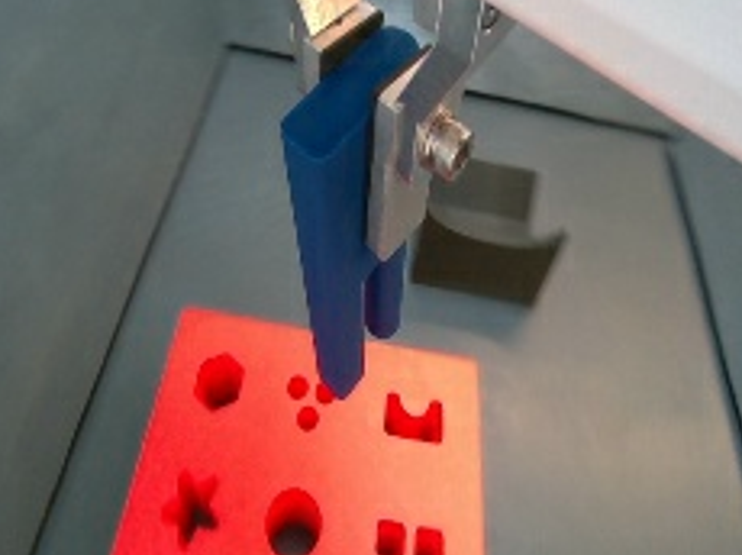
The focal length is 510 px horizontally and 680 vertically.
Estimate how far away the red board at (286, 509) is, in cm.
32.9
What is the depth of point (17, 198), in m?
0.383
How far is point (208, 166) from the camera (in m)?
0.536
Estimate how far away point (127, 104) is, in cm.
48.6
